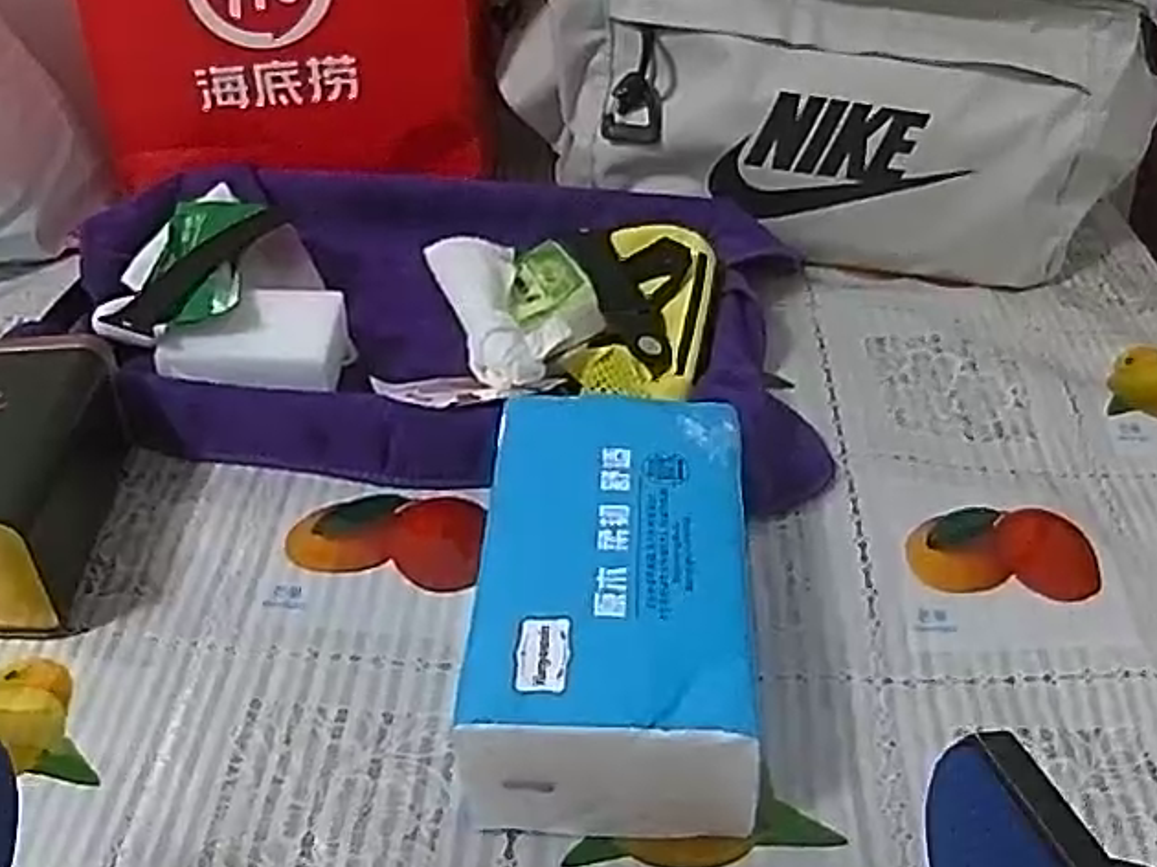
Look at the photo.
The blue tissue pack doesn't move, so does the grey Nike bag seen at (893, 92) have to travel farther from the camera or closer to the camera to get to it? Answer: closer
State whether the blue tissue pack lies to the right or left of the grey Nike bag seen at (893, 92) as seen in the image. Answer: left
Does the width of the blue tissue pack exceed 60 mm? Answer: Yes
